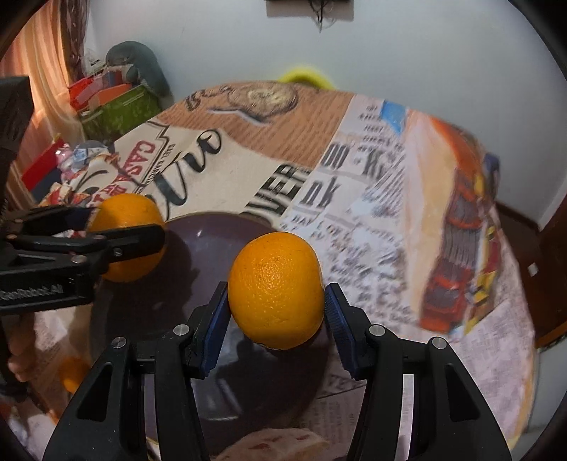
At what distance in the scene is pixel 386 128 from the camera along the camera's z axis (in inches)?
11.42

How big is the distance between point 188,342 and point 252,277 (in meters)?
0.043

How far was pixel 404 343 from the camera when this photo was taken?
0.065m

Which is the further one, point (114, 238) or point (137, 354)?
point (114, 238)

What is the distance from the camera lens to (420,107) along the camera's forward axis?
2.612 ft

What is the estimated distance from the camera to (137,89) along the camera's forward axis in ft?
3.096

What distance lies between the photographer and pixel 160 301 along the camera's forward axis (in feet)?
0.515

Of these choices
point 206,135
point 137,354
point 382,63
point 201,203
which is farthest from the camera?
point 382,63

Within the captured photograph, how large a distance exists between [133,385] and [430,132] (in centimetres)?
42.6

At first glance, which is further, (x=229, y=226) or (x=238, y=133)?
(x=238, y=133)

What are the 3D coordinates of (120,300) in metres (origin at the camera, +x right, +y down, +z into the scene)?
(-0.138, 0.058, 0.151)

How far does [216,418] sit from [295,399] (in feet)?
0.178

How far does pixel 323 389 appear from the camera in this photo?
4.59 inches

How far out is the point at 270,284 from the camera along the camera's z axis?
0.321 ft

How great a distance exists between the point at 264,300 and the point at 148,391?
0.117 meters

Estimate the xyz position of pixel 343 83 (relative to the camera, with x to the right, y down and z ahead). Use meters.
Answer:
(0.331, -0.750, 0.865)

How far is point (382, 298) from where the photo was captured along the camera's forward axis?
15.8 centimetres

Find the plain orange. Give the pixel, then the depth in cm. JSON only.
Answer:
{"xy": [275, 291], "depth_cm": 9.7}
